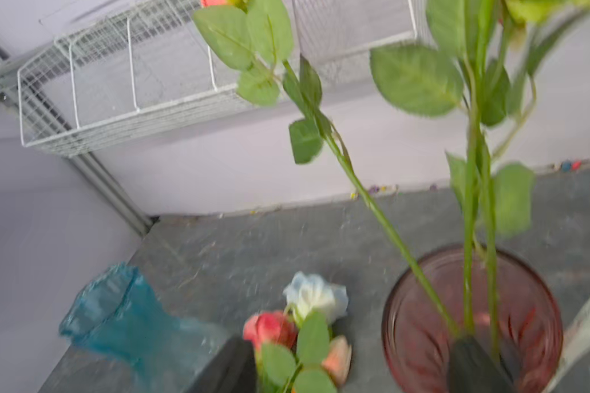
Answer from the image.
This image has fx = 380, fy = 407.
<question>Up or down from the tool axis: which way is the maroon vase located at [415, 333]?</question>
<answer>Down.</answer>
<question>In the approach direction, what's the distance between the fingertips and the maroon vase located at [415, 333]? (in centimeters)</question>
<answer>10.5cm.</answer>
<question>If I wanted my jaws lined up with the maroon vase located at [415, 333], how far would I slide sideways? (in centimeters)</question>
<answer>Right by 4.1cm.</answer>
